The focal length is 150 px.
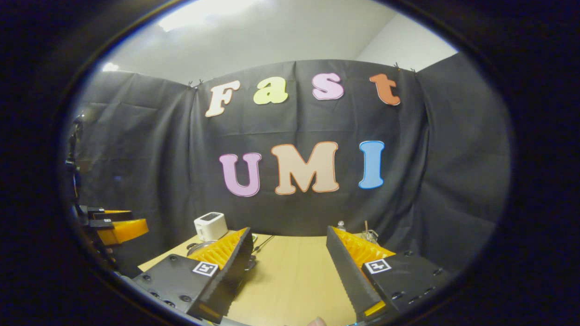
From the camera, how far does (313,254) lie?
622 mm

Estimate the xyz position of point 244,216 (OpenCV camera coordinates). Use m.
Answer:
(-0.295, 0.391, 0.883)

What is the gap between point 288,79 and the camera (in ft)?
2.79

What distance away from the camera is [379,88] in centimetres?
76.8

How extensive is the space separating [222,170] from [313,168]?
56.6cm

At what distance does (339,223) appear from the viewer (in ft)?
2.25

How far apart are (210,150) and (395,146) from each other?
1191 millimetres

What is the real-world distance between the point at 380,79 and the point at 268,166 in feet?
3.48

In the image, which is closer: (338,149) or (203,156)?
(338,149)

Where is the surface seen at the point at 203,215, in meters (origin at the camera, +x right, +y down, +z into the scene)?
(-0.615, 0.416, 0.873)

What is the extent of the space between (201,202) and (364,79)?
1.50 meters

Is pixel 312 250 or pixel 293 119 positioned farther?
pixel 293 119

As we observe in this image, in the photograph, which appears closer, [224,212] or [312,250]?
[312,250]

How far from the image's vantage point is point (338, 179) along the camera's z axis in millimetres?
804

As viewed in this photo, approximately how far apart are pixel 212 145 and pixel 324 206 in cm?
83.6

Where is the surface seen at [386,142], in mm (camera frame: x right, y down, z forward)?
(584, -145, 762)

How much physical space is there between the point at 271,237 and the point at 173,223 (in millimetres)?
748

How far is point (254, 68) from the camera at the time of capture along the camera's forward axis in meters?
0.88

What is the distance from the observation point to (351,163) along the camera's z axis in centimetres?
79.3

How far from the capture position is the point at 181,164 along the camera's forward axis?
33.84 inches

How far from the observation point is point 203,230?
0.66 metres
